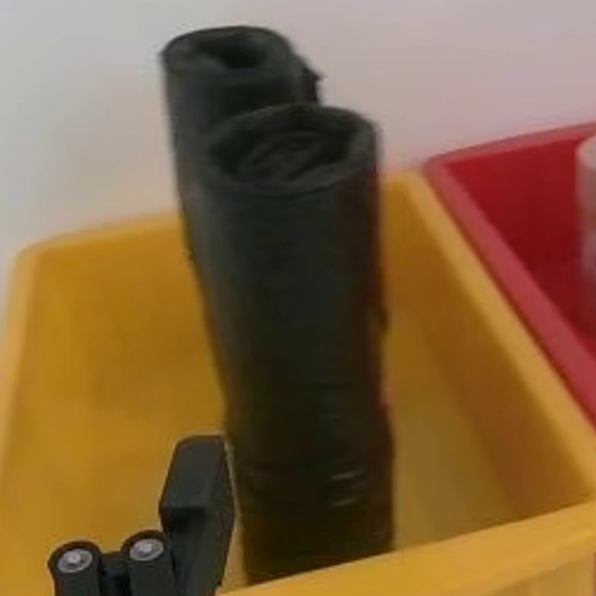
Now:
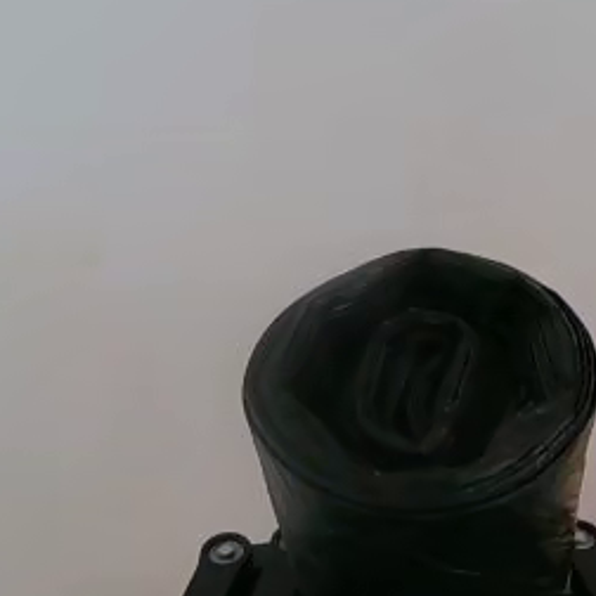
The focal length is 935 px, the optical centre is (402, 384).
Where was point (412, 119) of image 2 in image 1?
out of view
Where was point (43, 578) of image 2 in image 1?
out of view
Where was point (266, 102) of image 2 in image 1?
out of view
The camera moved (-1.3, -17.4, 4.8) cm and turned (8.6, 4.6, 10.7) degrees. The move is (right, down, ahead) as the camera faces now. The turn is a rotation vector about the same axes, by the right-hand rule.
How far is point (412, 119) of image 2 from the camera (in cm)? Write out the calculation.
Match in image 1: out of view, so can't triangulate
Depth: about 33.3 cm
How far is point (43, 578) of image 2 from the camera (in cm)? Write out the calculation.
Match in image 1: out of view, so can't triangulate
Depth: about 32.7 cm
